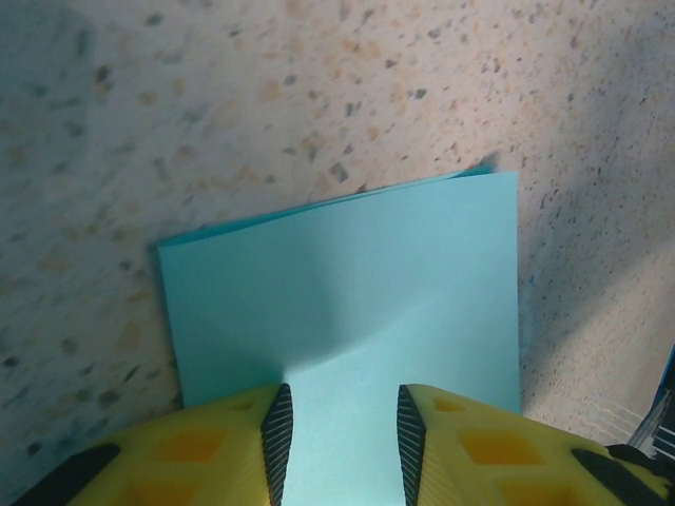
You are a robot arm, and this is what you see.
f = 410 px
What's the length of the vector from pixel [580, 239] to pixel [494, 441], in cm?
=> Just about 14.9 cm.
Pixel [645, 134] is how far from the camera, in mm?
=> Depth: 199 mm.
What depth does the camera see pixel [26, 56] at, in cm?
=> It's 5.0 cm away.
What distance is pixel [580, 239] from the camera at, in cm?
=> Maybe 18.4 cm.
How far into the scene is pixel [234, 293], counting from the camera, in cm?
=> That's 7.8 cm.
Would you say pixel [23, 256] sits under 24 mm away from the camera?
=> nope
